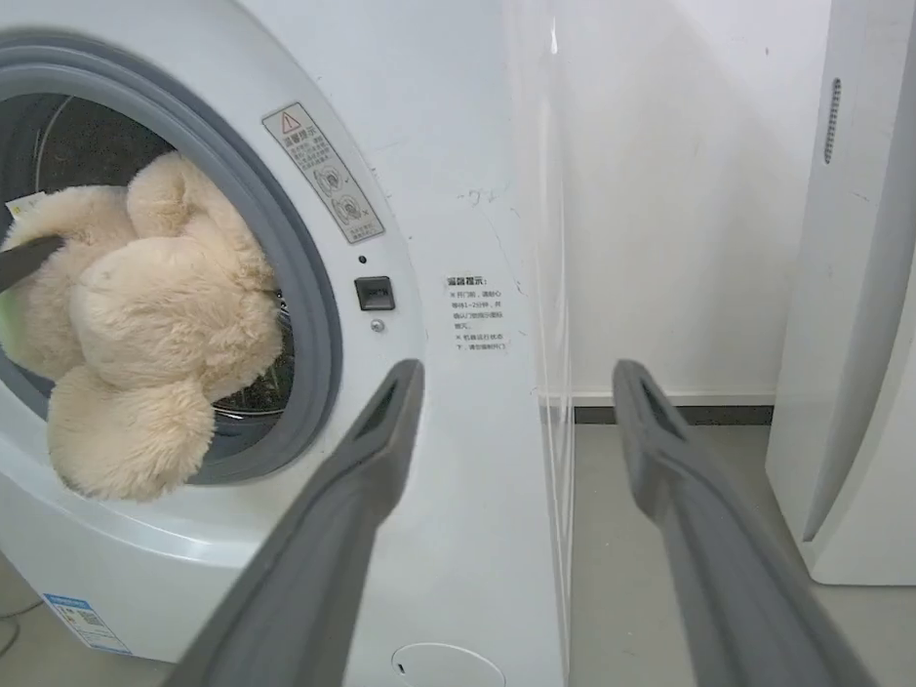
Let me know whether the large fluffy cream plush toy exceeds 80 mm in width.

Yes.

which one is more distant the grey rubber gasket or the large fluffy cream plush toy

The grey rubber gasket.

Say the depth of the big white front-loading washing machine. Measure in mm.

~242 mm.

